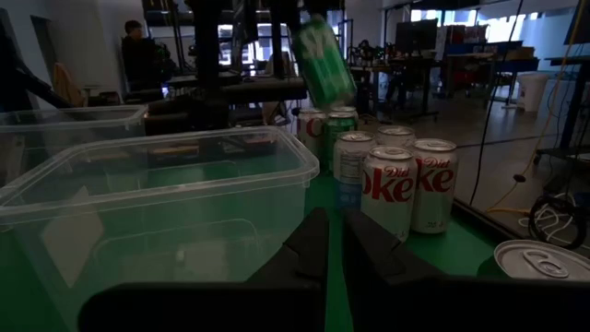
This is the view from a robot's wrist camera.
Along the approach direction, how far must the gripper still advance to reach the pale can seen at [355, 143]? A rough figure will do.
31 cm
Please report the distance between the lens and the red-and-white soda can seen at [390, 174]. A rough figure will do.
34 cm
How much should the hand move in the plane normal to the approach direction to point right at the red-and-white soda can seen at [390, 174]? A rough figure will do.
right 9 cm, then down 7 cm
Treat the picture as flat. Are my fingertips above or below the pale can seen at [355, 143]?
below
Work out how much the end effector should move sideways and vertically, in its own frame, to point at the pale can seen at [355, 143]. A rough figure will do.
right 7 cm, then down 6 cm
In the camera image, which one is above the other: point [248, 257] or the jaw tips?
the jaw tips
